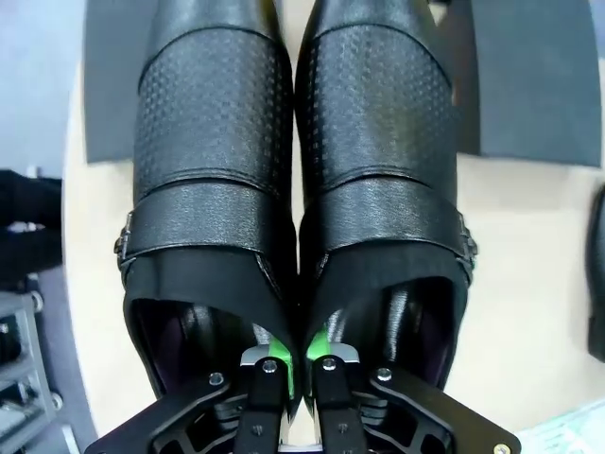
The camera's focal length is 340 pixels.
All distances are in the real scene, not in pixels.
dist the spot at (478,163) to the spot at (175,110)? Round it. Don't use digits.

Thirty-seven centimetres.

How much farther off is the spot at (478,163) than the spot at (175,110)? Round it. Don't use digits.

Twenty-five centimetres.

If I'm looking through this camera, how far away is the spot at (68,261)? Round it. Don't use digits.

Thirty-six centimetres.

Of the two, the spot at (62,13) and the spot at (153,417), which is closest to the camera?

The spot at (153,417).

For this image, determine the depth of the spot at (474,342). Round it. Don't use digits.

Thirty-eight centimetres.

